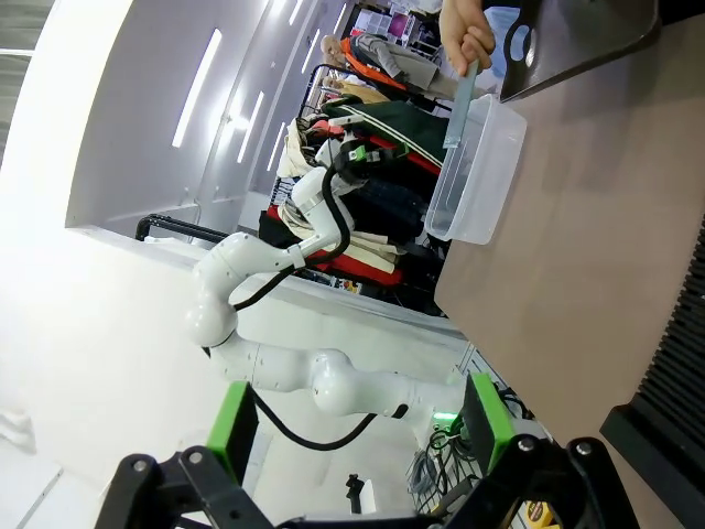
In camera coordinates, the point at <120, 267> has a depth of 1.89 m.
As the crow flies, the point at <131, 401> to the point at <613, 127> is 2.54 m.
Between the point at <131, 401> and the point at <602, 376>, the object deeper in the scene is the point at <131, 401>.
